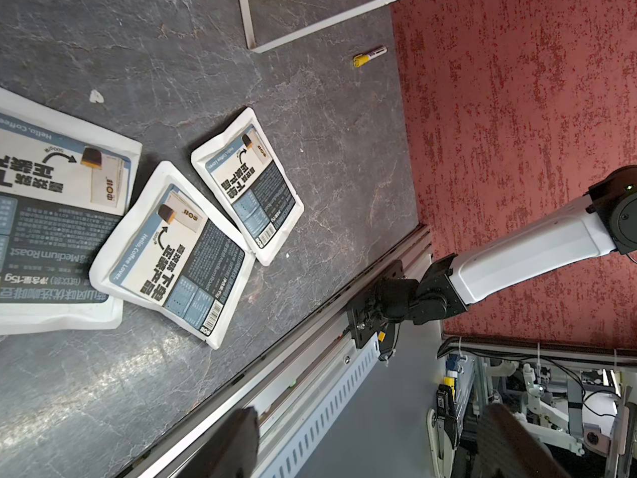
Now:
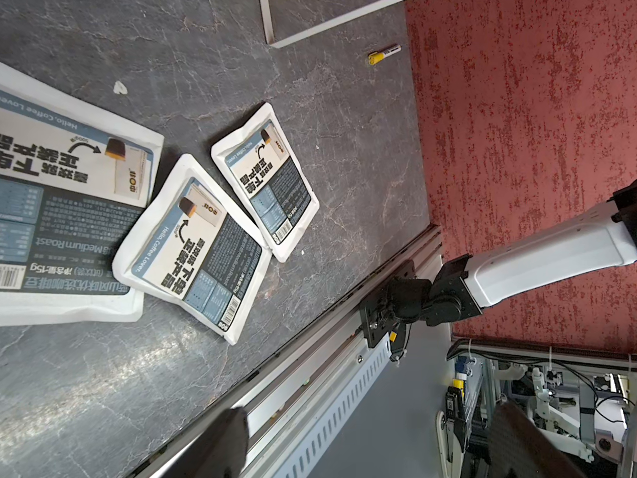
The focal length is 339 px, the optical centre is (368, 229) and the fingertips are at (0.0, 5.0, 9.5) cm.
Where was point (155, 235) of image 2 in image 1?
[134, 242]
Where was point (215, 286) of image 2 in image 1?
[196, 292]
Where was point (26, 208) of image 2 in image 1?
[0, 219]
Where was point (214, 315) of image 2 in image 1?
[195, 320]
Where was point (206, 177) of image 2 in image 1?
[185, 183]
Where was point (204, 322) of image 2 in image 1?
[185, 327]
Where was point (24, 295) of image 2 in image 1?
out of view
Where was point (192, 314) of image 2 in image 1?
[173, 320]
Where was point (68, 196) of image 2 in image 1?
[42, 206]
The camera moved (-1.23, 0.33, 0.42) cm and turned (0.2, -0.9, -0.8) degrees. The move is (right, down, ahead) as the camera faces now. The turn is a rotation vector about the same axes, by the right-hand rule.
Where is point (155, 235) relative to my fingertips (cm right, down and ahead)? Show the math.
Same point in image 1: (134, 242)
Lens distortion: small, but non-square pixels can throw off triangulation
Depth: about 22.9 cm
Right of the camera = (x - centre x) * depth / focal length = (155 - 368) * 22.9 / 339 = -14.4 cm
Down from the camera = (y - centre y) * depth / focal length = (235 - 229) * 22.9 / 339 = 0.4 cm
From the fingertips = (right, down, depth) - fingertips = (-14.4, 0.4, 22.9) - (0.0, 5.0, 9.5) = (-14.4, -4.6, 13.4) cm
Between the fingers? no
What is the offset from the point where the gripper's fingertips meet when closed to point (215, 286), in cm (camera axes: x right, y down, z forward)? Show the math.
Same point in image 1: (196, 292)
Lens distortion: small
Corrected for the turn = (196, 292) rotated by (-0.2, 0.9, 0.8) degrees = (202, 290)
Shift in x = 202 - 215 = -13 px
Pixels from centre = 202 - 368 = -166 px
Depth = (focal length * move right - pixels from centre * move ahead) / shift = (339 * (-1.23) - (-166) * 0.42) / (-13) = (-416.97 - (-69.72)) / (-13) = -347.25 / (-13) = 26.7 cm
Right of the camera: about -12.1 cm
Down from the camera: about 4.2 cm
From the fingertips = (right, down, depth) - fingertips = (-12.1, 4.2, 26.7) - (0.0, 5.0, 9.5) = (-12.1, -0.8, 17.2) cm
Between the fingers? no
